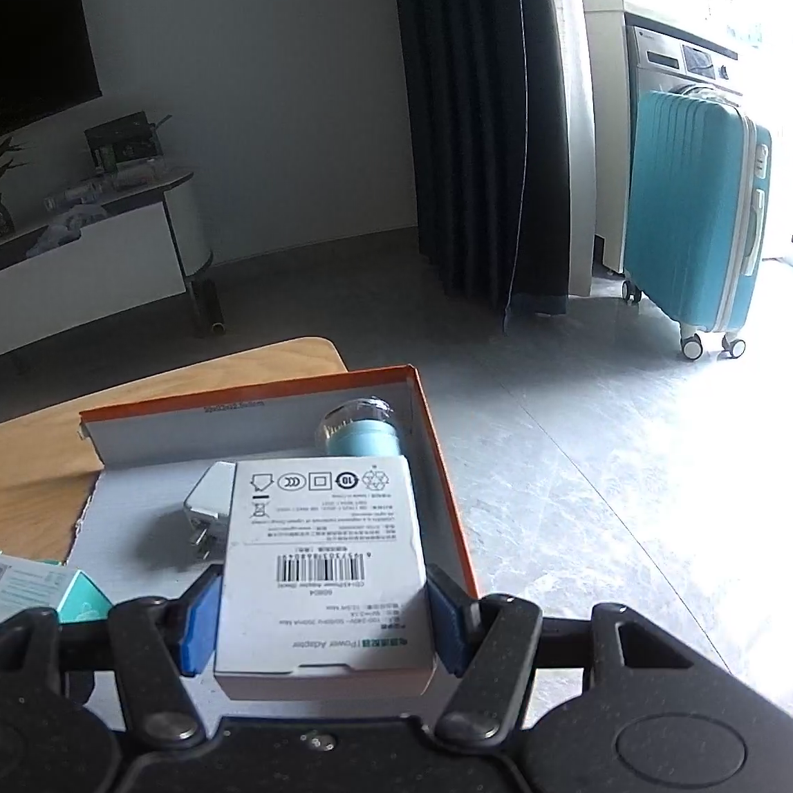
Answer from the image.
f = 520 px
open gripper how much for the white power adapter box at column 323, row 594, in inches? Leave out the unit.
2.0

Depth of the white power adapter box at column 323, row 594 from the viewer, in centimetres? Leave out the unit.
12.3

